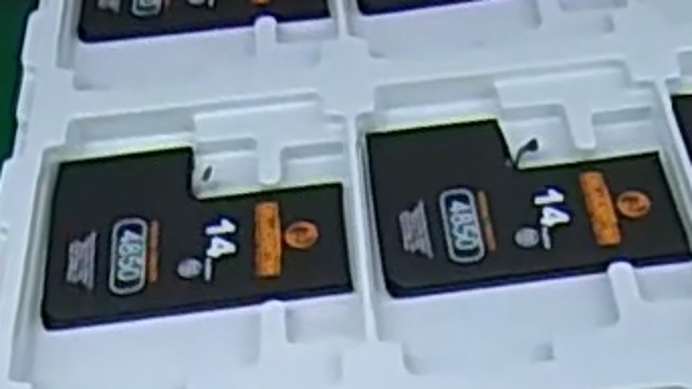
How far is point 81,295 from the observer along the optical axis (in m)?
0.360

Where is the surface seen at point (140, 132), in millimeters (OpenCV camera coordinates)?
(-69, -21, 407)

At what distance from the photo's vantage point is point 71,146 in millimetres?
401

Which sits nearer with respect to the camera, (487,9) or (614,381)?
(614,381)

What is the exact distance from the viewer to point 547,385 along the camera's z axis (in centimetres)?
31.1

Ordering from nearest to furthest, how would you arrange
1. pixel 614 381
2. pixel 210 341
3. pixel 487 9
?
1. pixel 614 381
2. pixel 210 341
3. pixel 487 9

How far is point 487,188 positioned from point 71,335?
134 mm

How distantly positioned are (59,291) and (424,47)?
150 mm

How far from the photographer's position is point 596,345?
321mm

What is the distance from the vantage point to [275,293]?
1.162ft

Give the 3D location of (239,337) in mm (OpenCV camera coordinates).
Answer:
(-31, 41, 342)

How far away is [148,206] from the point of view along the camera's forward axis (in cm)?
38.3

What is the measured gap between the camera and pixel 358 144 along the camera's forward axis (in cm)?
38.9

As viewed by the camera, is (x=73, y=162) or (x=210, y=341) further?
(x=73, y=162)

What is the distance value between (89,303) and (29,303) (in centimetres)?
1.7

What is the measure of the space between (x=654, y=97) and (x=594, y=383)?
4.66 inches

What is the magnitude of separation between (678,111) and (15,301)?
216 mm

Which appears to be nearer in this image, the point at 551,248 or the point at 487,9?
the point at 551,248

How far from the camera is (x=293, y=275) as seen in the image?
1.174 feet

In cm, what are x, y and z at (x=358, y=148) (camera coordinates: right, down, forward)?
(0.4, -1.5, 38.8)

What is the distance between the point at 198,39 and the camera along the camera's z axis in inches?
17.41

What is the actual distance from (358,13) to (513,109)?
0.259ft

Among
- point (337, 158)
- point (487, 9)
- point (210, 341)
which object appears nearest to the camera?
point (210, 341)
